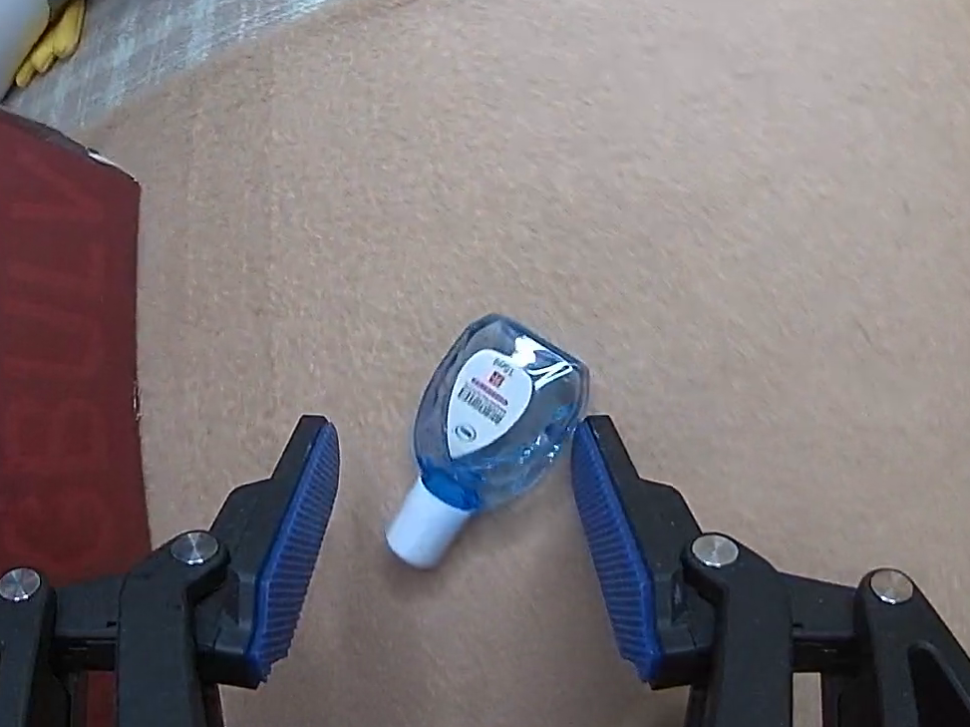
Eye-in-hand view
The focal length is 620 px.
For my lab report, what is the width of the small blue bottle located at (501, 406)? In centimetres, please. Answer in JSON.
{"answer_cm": 2.7}

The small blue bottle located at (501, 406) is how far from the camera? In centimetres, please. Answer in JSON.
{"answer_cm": 11.8}

